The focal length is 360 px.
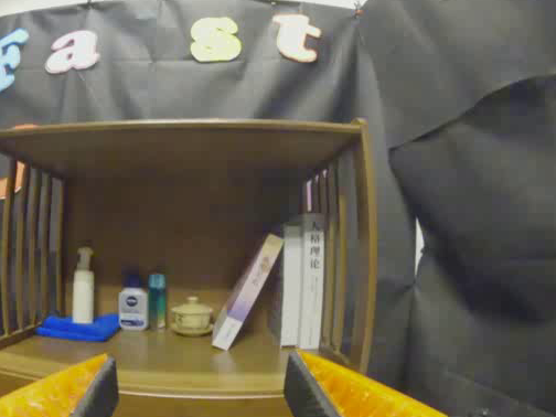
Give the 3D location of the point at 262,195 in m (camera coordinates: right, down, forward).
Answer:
(-0.044, -0.040, 0.986)

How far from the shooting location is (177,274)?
0.92 m

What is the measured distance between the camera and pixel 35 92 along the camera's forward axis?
108.9cm

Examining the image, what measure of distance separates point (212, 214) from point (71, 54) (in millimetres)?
994

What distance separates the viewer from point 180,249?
92.9cm

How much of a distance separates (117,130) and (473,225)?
93.7 cm

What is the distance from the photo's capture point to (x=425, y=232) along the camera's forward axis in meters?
1.15

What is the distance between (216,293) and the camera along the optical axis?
0.93 m

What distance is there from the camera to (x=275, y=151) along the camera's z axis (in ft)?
2.06

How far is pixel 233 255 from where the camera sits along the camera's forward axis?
3.124 ft

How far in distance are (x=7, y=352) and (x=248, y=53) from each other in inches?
53.38

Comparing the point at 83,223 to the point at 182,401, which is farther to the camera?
the point at 83,223

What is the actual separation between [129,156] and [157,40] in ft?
2.99

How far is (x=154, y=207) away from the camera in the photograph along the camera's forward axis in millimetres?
932

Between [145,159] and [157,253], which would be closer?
[145,159]

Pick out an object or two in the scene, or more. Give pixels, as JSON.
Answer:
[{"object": "countertop", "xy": [159, 359]}]

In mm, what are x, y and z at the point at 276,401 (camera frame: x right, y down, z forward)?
(12, 305, 428)

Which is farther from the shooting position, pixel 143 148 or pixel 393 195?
pixel 393 195
